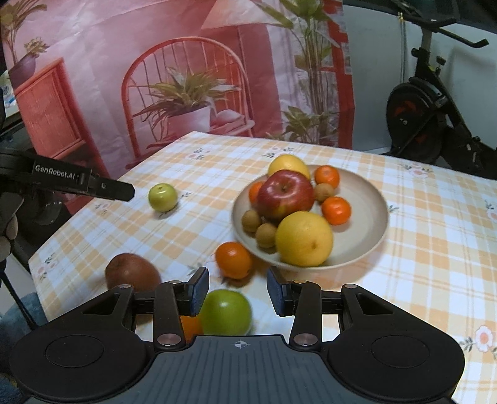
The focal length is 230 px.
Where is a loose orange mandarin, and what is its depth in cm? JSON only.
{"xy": [234, 259], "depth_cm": 22.5}
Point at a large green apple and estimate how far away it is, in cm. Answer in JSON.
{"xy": [225, 312], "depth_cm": 16.3}
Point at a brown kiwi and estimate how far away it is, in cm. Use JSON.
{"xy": [132, 272], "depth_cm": 20.4}
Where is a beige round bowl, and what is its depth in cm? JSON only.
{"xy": [373, 211], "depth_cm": 25.9}
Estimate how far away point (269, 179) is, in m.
0.262
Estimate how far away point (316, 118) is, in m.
0.843
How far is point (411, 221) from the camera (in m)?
0.242
